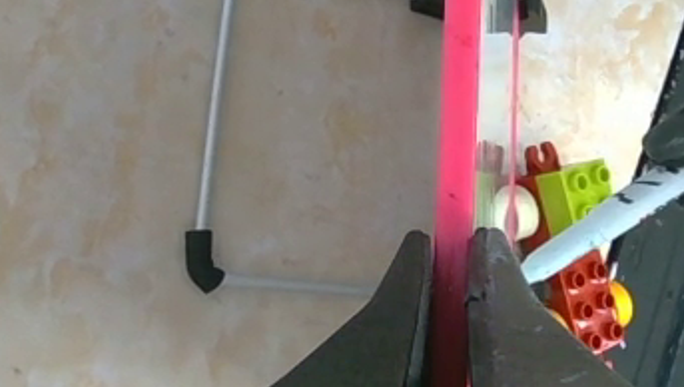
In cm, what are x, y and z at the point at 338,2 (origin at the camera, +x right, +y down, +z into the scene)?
(-0.1, -9.0, 40.7)

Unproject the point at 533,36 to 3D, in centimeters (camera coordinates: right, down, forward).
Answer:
(10.7, -8.7, 46.8)

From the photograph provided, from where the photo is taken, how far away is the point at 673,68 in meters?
0.524

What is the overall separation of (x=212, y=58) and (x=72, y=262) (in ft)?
0.329

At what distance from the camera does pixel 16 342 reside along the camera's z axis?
1.076 feet

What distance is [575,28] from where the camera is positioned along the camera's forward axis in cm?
48.4

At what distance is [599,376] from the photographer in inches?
3.26

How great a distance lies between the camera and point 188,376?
1.166 feet

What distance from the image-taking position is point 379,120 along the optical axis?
1.348 feet

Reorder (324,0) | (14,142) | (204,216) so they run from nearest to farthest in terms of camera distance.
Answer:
(14,142) < (204,216) < (324,0)

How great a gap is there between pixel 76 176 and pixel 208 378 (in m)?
0.095

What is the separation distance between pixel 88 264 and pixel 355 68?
148mm

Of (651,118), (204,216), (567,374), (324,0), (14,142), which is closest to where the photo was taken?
(567,374)

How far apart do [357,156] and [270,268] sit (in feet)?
0.219

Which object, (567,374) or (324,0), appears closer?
(567,374)

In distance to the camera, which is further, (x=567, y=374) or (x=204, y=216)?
(x=204, y=216)

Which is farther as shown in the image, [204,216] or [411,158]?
[411,158]

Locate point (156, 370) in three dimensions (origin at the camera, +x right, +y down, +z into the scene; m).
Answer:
(-0.070, 0.068, 0.350)

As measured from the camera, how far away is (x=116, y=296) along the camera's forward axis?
1.135ft

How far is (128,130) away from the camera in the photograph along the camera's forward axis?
35.4cm

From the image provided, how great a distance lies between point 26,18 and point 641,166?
342mm

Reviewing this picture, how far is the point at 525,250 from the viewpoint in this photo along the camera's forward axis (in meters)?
0.430

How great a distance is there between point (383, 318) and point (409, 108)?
324 mm
